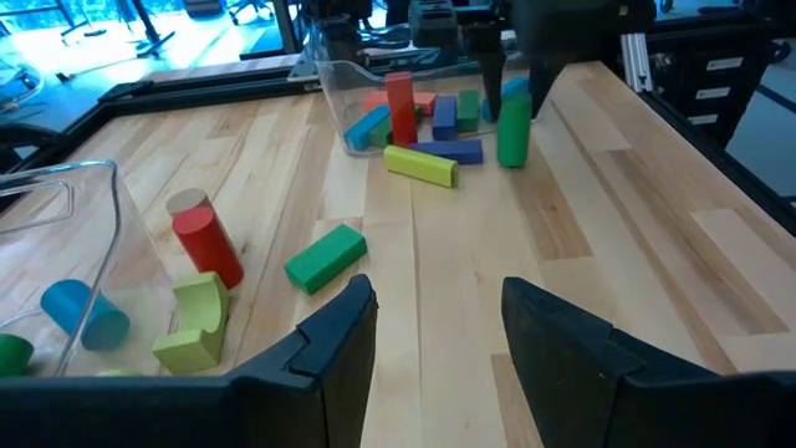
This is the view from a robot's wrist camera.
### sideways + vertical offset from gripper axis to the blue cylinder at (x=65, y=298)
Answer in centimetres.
24.6 centimetres to the left, 8.6 centimetres down

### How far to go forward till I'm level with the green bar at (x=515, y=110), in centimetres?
26.9 centimetres

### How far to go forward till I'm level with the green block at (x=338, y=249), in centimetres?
19.0 centimetres

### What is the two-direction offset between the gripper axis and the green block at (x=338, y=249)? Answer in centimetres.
5.9 centimetres to the left, 6.7 centimetres down

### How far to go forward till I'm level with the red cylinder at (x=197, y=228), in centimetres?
16.4 centimetres

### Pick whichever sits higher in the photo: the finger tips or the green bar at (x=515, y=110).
the green bar at (x=515, y=110)

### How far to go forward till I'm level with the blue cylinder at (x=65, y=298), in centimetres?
14.7 centimetres

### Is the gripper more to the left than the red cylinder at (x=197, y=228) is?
no

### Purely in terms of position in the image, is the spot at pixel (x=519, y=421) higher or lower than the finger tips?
lower

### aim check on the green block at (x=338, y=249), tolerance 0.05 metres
no

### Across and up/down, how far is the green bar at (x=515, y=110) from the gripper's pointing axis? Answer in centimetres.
8.8 centimetres to the right, 3.2 centimetres up

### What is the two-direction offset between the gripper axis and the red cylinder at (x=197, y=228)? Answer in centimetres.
15.2 centimetres to the left, 4.0 centimetres down

